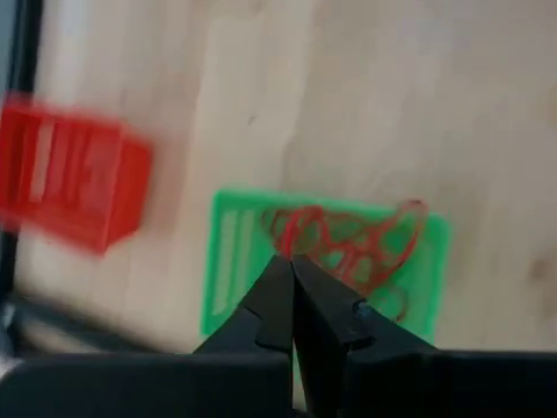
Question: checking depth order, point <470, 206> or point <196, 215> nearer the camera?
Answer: point <470, 206>

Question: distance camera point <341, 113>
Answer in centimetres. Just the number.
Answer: 28.6

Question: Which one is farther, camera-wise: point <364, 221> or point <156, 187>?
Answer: point <156, 187>

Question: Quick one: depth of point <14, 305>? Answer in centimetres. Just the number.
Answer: 37.7

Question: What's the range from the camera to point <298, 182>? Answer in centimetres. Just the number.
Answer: 29.7

